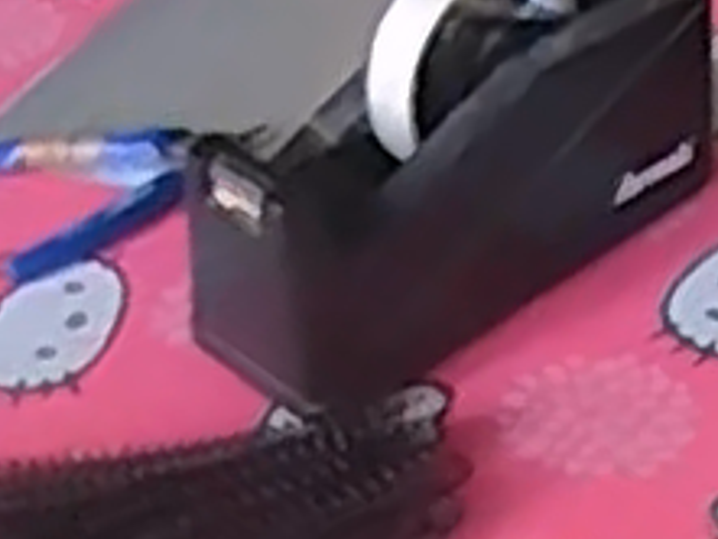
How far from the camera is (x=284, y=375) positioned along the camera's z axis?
0.68 metres

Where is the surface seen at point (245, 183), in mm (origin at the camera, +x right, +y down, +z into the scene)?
(-37, -28, 657)

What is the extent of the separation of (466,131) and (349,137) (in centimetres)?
4.3

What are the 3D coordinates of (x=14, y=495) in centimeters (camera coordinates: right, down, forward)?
(-11.2, 7.4, 65.4)

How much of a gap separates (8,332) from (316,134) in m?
0.15

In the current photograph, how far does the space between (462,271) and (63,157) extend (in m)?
0.21

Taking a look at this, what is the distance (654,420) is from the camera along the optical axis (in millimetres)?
676

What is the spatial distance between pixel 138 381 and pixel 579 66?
19.6 centimetres

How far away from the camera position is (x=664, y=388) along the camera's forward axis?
0.69 meters

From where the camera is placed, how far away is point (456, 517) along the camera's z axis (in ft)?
2.09

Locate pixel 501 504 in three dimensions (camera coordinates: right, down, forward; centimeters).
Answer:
(4.7, 7.8, 64.9)

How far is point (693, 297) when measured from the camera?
725 millimetres

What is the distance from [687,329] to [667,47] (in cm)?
10.5

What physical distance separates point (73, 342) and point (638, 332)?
0.21 metres

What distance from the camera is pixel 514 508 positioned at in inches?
25.46

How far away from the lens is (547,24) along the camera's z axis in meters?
0.71

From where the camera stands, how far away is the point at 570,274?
739 millimetres

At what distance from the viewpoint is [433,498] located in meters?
0.63
